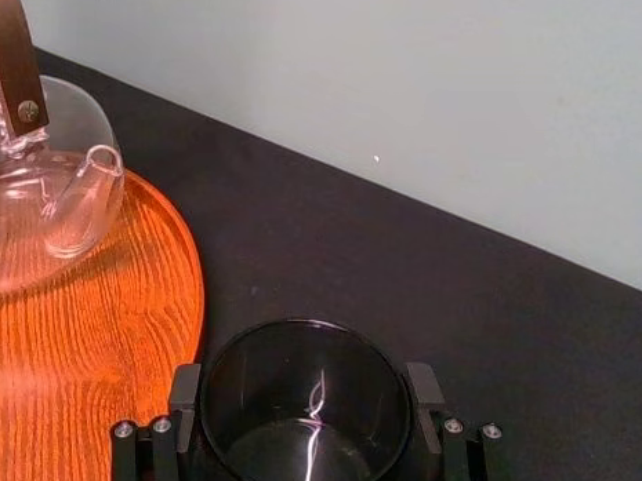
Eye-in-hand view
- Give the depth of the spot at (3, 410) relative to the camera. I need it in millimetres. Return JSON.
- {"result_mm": 222}
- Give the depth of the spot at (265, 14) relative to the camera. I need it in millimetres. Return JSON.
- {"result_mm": 388}
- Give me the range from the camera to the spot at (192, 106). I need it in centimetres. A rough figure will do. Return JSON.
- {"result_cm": 48}
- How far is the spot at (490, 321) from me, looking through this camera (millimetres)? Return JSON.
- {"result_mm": 290}
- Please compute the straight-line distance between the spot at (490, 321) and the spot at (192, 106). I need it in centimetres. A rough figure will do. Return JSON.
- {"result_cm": 32}
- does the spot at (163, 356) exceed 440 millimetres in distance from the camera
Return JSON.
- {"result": false}
